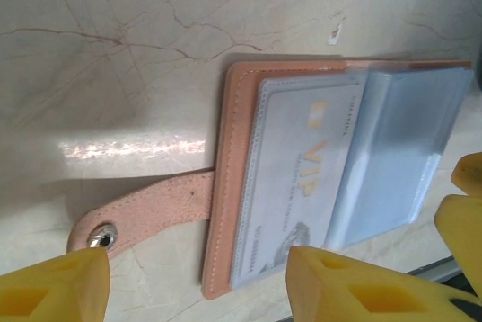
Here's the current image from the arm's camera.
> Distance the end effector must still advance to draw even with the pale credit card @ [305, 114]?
Looks like 0.059 m.
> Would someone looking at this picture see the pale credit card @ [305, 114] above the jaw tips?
Yes.
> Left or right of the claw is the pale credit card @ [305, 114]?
Right, that's it.
